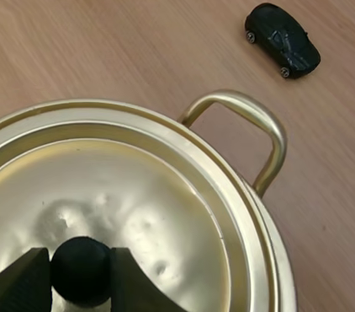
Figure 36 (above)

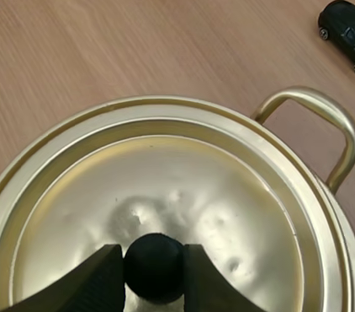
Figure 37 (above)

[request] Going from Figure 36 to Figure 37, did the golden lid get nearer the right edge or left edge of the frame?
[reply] right edge
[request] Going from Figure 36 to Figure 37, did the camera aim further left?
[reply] yes
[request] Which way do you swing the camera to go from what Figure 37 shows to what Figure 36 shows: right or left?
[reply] right
